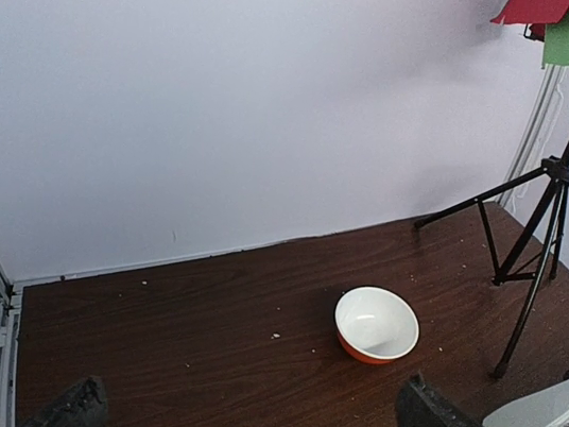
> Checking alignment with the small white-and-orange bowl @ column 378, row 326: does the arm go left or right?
Right
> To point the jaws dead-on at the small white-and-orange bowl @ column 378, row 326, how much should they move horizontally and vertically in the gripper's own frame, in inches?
7.0 inches right, 9.6 inches down
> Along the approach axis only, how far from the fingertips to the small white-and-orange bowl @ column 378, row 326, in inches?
11.8 inches
